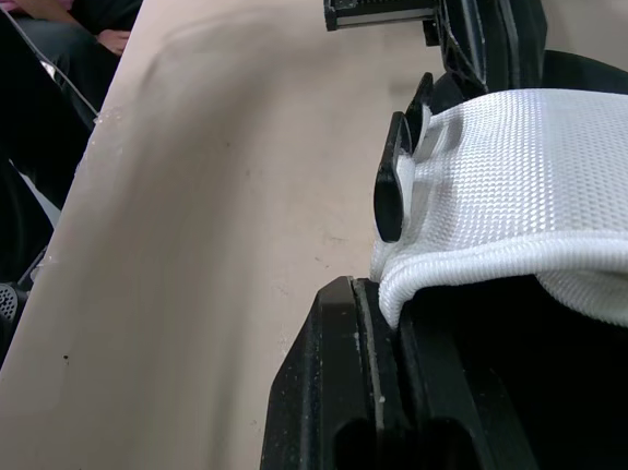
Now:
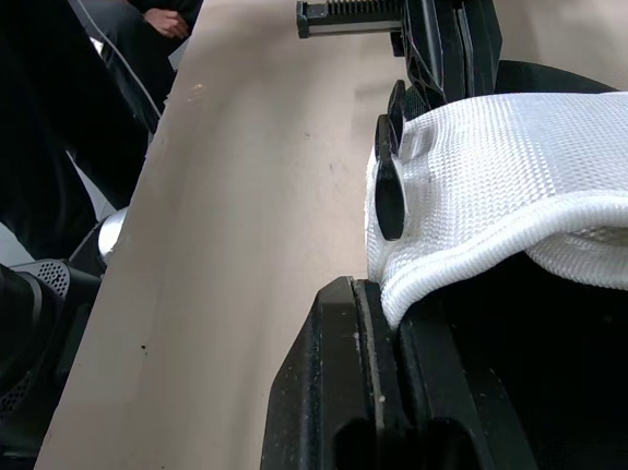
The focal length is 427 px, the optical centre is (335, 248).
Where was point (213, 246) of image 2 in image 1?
[138, 257]
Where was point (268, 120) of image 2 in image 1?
[195, 133]
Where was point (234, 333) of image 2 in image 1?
[155, 337]
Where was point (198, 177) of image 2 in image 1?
[126, 191]
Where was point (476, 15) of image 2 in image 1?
moved
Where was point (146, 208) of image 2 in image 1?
[75, 224]
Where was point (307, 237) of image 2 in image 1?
[228, 241]
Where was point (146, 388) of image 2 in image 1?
[68, 397]
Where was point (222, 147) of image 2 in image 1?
[150, 161]
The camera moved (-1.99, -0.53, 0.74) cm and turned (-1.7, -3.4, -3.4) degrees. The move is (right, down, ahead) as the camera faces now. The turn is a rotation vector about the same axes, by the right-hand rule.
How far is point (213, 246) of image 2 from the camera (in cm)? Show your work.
In image 1: (138, 257)
Lens distortion: small
Corrected for the turn = (138, 257) rotated by (1.7, 3.4, 3.4) degrees = (168, 234)
Disparity in x = 168 - 213 = -45 px
Pixels from centre = 168 - 335 = -167 px
Depth = (focal length * move right - pixels from centre * move ahead) / disparity = (427 * (-1.99) - (-167) * 0.74) / (-45) = (-849.73 - (-123.58)) / (-45) = -726.15 / (-45) = 16.1 cm
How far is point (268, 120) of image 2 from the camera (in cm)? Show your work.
In image 1: (195, 133)
Lens distortion: small
Corrected for the turn = (195, 133) rotated by (1.7, 3.4, 3.4) degrees = (229, 114)
Disparity in x = 229 - 268 = -39 px
Pixels from centre = 229 - 335 = -106 px
Depth = (focal length * move right - pixels from centre * move ahead) / disparity = (427 * (-1.99) - (-106) * 0.74) / (-39) = (-849.73 - (-78.44)) / (-39) = -771.29 / (-39) = 19.8 cm
